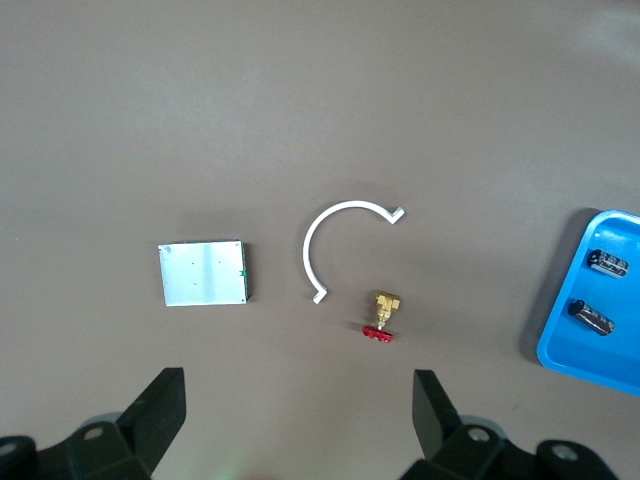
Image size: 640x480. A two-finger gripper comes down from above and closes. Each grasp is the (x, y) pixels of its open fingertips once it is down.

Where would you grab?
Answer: [[368, 310], [393, 317]]

